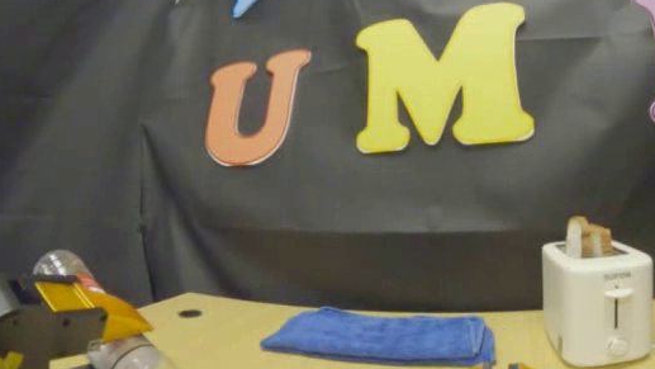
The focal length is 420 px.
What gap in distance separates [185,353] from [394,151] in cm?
59.7

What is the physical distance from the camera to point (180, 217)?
45.04 inches

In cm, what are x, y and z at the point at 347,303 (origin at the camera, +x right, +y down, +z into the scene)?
(2.9, 28.3, 84.3)

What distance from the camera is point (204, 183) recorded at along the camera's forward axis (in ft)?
3.51

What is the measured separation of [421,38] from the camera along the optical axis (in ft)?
2.63

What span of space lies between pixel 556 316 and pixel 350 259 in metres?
0.45

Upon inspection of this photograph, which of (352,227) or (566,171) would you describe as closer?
(566,171)

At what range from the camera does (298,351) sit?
24.45 inches

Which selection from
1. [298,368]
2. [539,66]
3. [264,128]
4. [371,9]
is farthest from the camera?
[264,128]

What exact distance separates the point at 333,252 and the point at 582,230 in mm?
506

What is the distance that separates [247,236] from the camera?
3.207 ft

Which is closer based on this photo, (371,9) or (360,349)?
(360,349)

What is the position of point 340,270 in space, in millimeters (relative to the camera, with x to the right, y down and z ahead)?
(19, 201, 844)

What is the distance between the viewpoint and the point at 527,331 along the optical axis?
1.873 feet

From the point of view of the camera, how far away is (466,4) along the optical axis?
0.75m

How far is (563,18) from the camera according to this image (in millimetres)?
616

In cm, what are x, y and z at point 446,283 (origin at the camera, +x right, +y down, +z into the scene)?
(21.8, 21.6, 73.5)

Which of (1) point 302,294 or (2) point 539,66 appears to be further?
(1) point 302,294

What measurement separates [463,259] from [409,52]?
492 millimetres

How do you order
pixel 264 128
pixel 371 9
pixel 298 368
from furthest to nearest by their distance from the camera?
pixel 264 128, pixel 371 9, pixel 298 368

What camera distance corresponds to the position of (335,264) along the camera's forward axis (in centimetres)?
84.9

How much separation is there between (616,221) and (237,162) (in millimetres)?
865

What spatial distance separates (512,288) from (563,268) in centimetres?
27.0
